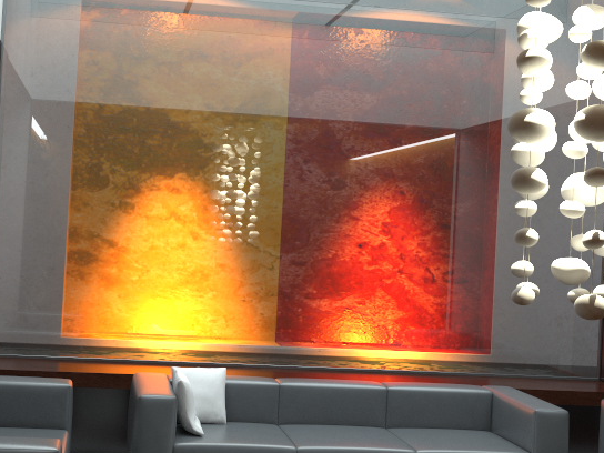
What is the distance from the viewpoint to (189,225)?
768 cm

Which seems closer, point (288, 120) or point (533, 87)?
point (533, 87)

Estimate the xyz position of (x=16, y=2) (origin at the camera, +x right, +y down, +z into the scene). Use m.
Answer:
(-2.20, -1.72, 7.40)

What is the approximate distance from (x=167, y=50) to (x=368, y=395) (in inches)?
120

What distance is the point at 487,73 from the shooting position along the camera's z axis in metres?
8.17

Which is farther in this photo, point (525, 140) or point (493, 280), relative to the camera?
point (493, 280)

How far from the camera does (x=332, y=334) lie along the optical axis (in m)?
7.92

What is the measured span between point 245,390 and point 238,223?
157 cm

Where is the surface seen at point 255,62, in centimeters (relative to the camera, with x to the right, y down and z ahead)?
(-37, -130, 778)

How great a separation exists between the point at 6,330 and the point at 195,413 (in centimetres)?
188

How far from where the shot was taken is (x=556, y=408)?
646 centimetres

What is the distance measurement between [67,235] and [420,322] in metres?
2.90

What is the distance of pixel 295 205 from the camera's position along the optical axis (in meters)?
7.85

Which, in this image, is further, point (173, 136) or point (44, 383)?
point (173, 136)

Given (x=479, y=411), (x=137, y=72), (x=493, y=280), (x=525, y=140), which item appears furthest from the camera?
(x=493, y=280)

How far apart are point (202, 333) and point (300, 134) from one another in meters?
1.75

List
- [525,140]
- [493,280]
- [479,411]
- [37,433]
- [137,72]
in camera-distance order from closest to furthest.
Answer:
[525,140], [37,433], [479,411], [137,72], [493,280]

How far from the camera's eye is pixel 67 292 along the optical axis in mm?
7494

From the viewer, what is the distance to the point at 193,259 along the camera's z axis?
25.2 feet

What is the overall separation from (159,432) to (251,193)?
2456 millimetres

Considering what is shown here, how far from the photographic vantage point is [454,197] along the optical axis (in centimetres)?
811

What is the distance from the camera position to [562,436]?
6395mm

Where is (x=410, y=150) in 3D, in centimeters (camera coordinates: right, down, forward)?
(87, -62, 804)
